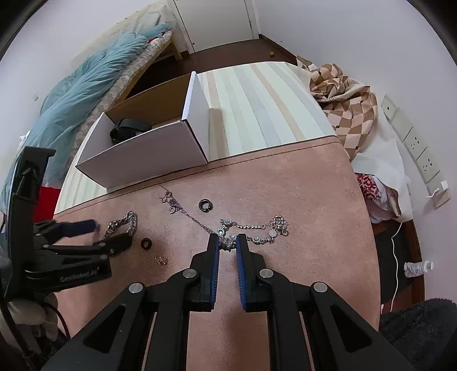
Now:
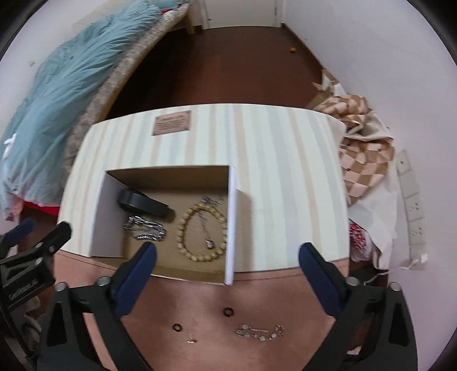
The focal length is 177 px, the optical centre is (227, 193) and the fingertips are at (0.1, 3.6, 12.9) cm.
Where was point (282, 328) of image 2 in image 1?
[283, 220]
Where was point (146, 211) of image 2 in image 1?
[132, 128]
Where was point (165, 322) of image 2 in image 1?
[133, 242]
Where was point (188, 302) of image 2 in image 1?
[160, 206]
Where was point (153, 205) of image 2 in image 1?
[138, 123]
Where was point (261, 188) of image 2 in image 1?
[230, 102]
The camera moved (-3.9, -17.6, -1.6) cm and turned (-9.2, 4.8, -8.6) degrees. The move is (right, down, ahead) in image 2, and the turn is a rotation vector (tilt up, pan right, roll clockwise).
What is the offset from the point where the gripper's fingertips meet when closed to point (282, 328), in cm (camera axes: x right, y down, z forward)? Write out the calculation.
Match in image 1: (283, 220)
Lens distortion: too large to triangulate
Depth by eye ≈ 17.9 cm
Right of the camera ≈ 7.5 cm
Down from the camera ≈ 18.3 cm
From the fingertips = (right, down, depth) − fingertips = (7.5, 18.3, 17.9) − (0.1, 3.6, 12.9) = (7.4, 14.7, 5.0) cm
Between the fingers? no
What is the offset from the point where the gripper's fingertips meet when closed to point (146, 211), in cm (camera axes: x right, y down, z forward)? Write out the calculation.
Match in image 1: (132, 128)
Lens distortion: too large to triangulate
Depth by eye ≈ 20.8 cm
Right of the camera ≈ -10.3 cm
Down from the camera ≈ 2.2 cm
From the fingertips = (right, down, depth) − fingertips = (-10.3, 2.2, 20.8) − (0.1, 3.6, 12.9) = (-10.4, -1.4, 7.9) cm
Between the fingers? no
